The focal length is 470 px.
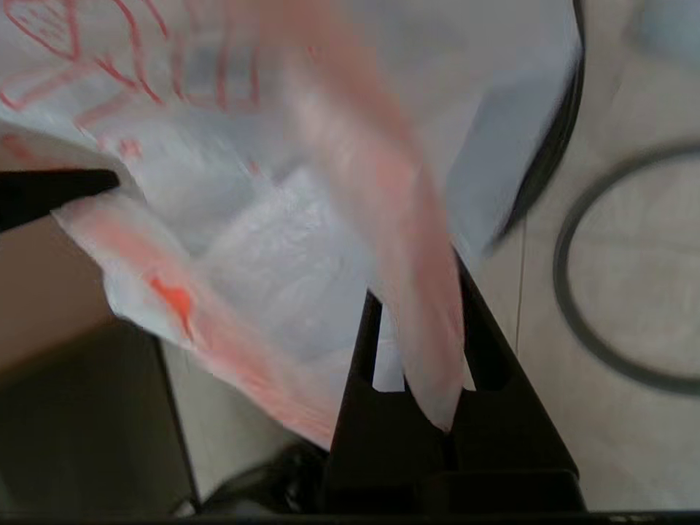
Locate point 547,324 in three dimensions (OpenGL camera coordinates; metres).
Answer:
(0.223, -0.070, -0.511)

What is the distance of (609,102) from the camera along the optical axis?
15.87 inches

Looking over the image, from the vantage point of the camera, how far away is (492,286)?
20.89 inches

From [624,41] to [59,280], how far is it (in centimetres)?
77.0

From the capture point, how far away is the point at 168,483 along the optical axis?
1.065 meters

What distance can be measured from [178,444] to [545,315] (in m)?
0.889

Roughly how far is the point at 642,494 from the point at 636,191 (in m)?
0.368

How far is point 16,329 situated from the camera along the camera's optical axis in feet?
2.201

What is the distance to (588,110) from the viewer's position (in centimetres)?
41.5

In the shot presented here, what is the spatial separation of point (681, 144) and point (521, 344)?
266mm

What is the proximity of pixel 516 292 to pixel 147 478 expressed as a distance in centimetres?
92.9

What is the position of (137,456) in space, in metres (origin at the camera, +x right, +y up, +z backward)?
(-0.453, -0.416, -1.016)

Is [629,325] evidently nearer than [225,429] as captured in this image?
Yes

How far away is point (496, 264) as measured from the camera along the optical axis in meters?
0.520

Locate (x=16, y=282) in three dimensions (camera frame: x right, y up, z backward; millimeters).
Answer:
(-456, -28, -661)

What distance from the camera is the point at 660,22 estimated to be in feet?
1.151

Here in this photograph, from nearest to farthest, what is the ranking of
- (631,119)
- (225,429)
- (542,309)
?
(631,119) → (542,309) → (225,429)

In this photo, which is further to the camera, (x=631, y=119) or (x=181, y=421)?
(x=181, y=421)

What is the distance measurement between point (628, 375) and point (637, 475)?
139 mm

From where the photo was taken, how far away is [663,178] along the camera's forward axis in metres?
0.402

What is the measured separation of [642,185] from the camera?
41.3 cm

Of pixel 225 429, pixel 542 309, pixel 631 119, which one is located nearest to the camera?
pixel 631 119
